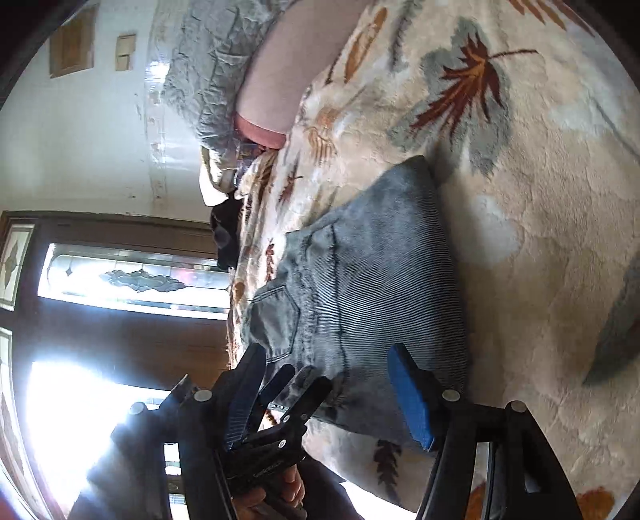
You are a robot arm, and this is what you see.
the point at (464, 381) distance from viewpoint - 0.108 metres.
the point at (448, 176) z-depth - 0.135 metres.
depth at the point at (503, 176) - 0.097 metres.
less depth (the point at (191, 465) vs the point at (347, 162)) - The point at (191, 465).
